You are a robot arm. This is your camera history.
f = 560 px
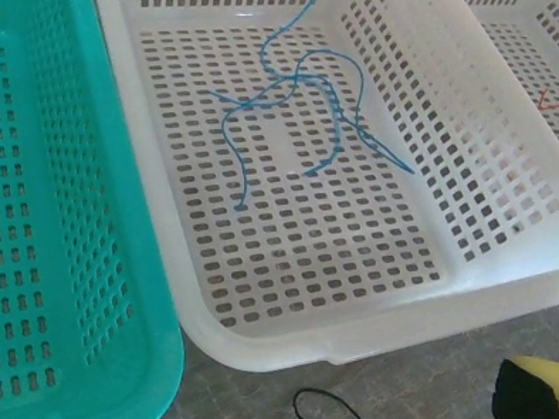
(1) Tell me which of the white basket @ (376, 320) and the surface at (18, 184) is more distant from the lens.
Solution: surface at (18, 184)
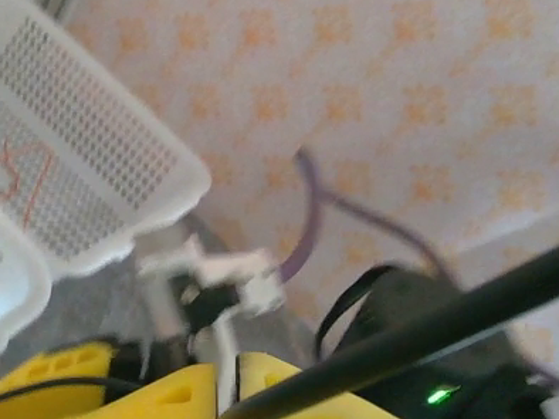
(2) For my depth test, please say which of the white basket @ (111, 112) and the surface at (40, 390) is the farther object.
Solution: white basket @ (111, 112)
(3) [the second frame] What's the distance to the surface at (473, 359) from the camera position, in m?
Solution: 0.228
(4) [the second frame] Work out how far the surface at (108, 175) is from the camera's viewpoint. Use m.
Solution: 0.625
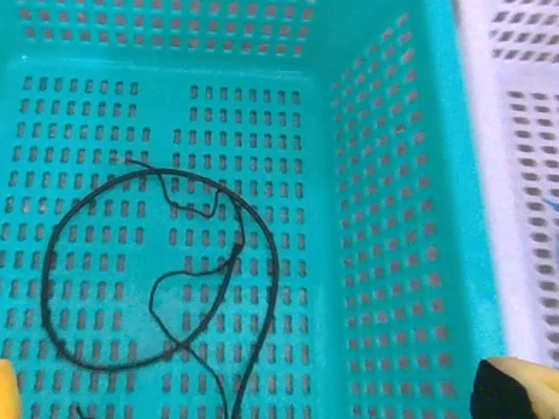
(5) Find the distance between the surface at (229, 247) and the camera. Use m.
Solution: 0.307
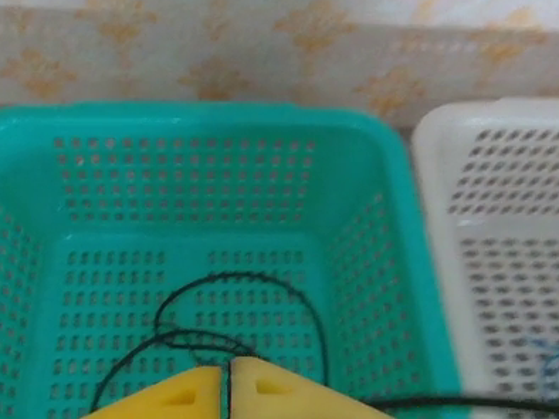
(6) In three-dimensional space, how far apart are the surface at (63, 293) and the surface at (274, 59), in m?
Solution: 0.230
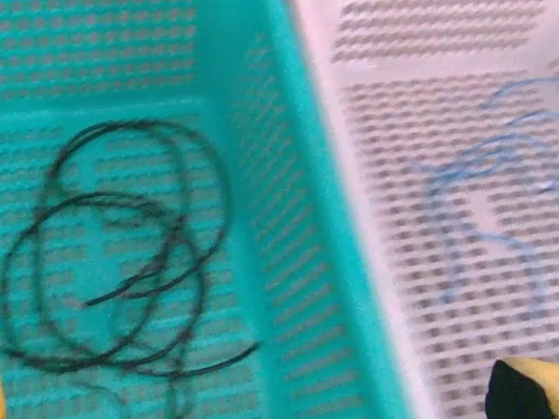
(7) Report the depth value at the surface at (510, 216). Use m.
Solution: 0.413
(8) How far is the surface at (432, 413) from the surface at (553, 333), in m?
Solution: 0.174
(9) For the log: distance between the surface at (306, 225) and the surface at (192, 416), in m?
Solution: 0.130
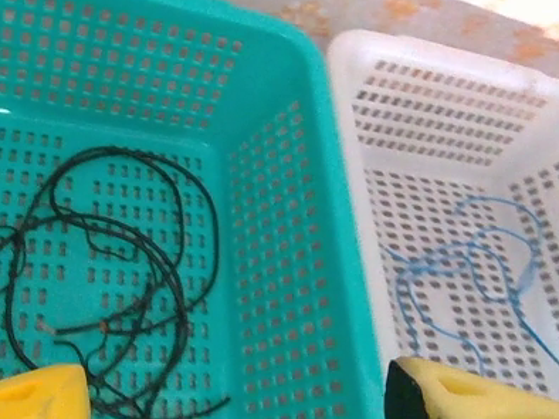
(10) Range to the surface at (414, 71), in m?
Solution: 0.412
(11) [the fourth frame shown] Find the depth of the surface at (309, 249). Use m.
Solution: 0.411
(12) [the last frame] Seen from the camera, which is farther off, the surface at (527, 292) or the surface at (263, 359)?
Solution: surface at (527, 292)
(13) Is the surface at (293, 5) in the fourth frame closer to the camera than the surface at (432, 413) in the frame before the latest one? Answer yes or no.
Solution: no
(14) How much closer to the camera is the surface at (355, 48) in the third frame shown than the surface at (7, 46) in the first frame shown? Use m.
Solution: 0.085
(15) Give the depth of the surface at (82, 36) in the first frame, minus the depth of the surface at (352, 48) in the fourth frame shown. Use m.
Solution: -0.126
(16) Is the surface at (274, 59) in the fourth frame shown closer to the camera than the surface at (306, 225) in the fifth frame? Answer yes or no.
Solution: no
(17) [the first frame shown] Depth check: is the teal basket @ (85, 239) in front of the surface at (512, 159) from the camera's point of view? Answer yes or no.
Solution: yes
